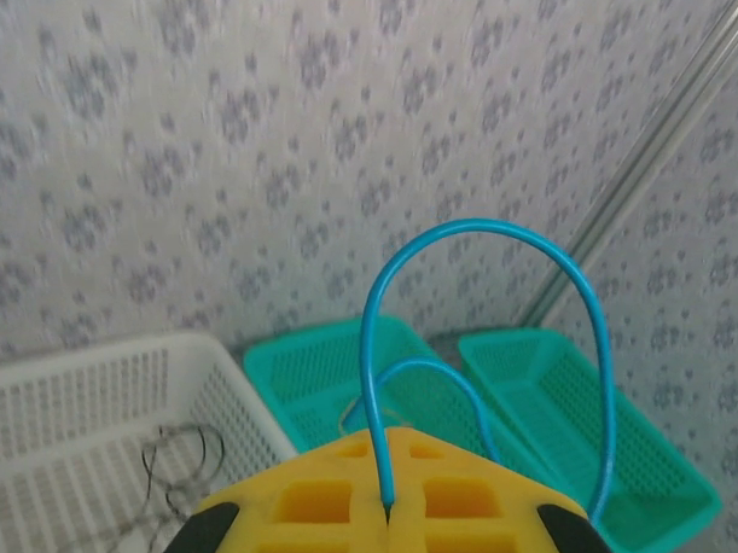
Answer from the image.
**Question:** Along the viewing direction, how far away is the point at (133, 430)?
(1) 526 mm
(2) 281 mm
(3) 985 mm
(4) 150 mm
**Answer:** 1

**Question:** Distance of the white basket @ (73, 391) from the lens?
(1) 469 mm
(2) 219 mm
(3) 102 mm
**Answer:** 1

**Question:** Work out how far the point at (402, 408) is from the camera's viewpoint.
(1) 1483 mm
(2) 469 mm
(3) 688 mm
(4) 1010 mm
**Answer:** 3

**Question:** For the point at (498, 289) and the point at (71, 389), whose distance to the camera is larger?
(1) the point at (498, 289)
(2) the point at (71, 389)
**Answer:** 1

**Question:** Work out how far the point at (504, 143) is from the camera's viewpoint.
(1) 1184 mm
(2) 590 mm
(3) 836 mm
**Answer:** 2

